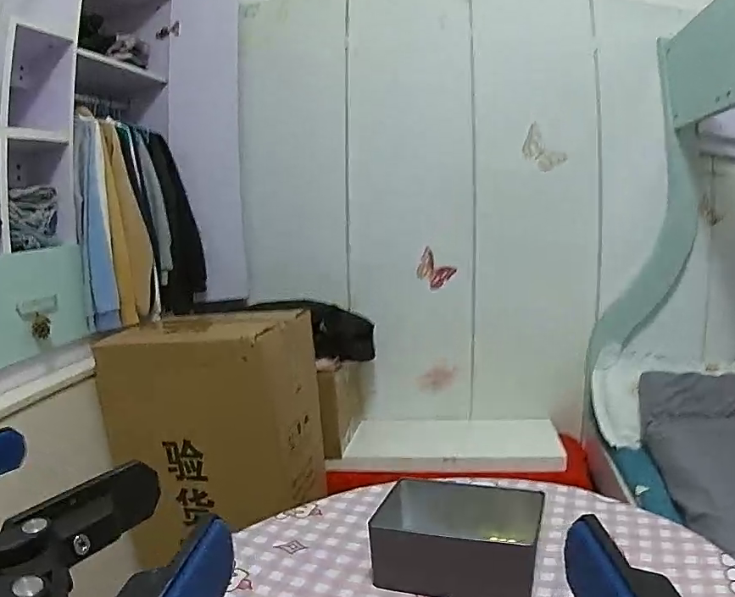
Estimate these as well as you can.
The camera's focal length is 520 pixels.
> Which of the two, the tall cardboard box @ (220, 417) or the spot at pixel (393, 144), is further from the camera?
the spot at pixel (393, 144)
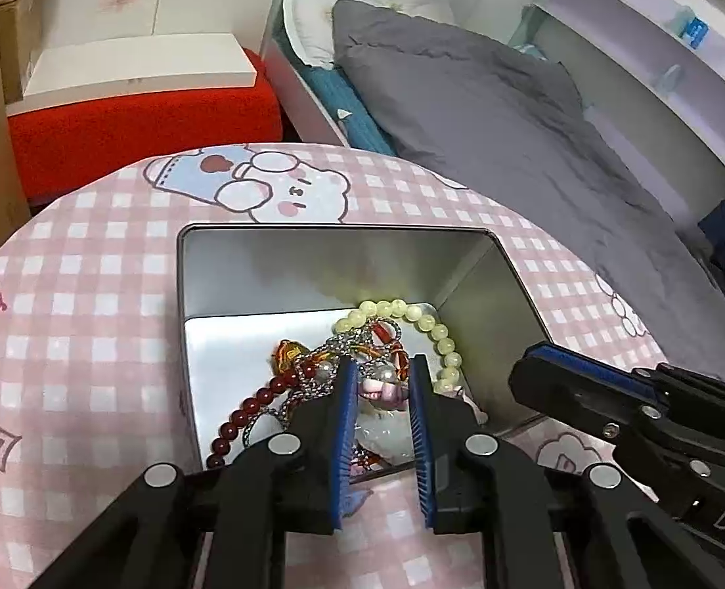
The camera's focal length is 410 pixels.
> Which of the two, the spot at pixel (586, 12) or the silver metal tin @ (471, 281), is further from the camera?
the spot at pixel (586, 12)
